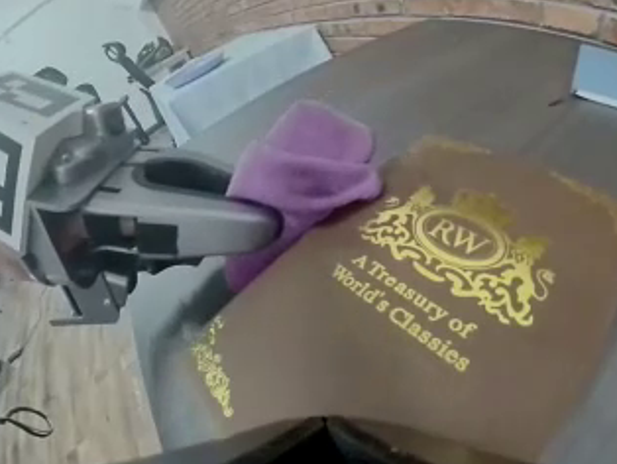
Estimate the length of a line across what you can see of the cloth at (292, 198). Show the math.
Actual size ≈ 5.7 cm
Endpoints: (255, 144), (313, 229)
Apparent size = sqrt((313 - 255)^2 + (229 - 144)^2) = 103 px
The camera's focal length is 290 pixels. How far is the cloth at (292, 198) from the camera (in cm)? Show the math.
Distance from the camera = focal length * actual size / apparent size = 290 * 5.7 / 103 = 16.0 cm
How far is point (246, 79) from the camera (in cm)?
89.4
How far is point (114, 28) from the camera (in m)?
2.296
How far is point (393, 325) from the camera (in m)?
0.124
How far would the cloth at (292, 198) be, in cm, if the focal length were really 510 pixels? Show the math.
Distance from the camera = focal length * actual size / apparent size = 510 * 5.7 / 103 = 28.2 cm
